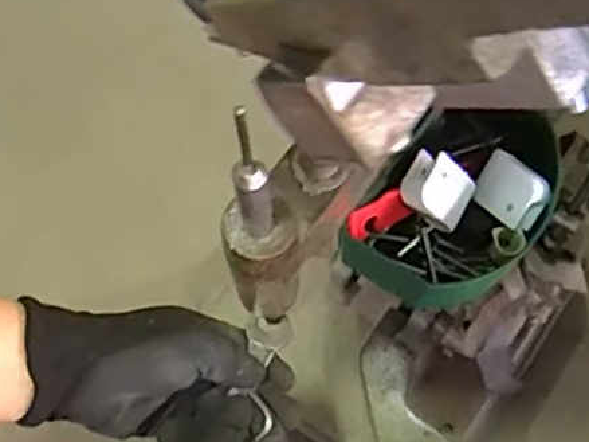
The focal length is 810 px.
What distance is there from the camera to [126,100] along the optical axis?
2.08 meters

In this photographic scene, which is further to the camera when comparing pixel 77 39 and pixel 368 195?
pixel 77 39

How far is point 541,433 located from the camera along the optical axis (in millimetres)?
1288

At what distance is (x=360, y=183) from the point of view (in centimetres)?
48.1

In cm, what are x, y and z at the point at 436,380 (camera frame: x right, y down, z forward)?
(21.2, 23.8, 118.8)

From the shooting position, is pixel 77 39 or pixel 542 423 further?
pixel 77 39

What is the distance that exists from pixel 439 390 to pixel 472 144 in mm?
706

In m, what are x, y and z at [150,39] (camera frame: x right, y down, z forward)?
(-0.352, -0.445, 2.045)

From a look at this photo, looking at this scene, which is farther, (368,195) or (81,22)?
(81,22)

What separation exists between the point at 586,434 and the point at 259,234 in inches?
41.23

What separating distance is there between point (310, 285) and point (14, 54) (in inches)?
48.18

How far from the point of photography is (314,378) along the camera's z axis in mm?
1182

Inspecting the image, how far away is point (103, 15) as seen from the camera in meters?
2.04

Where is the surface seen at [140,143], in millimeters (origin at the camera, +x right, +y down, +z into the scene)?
(-387, -195, 2085)

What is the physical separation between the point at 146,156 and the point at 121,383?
1702mm

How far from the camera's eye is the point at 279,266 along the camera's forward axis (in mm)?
426

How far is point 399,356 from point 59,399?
86.2 centimetres

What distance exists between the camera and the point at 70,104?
6.814 ft

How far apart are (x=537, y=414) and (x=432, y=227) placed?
0.89 meters

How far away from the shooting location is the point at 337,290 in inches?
46.95

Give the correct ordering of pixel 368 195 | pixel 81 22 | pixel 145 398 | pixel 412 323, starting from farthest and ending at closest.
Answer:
pixel 81 22 > pixel 412 323 > pixel 368 195 > pixel 145 398

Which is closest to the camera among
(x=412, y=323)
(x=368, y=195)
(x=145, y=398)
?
(x=145, y=398)

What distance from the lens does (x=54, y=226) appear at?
208.9 centimetres
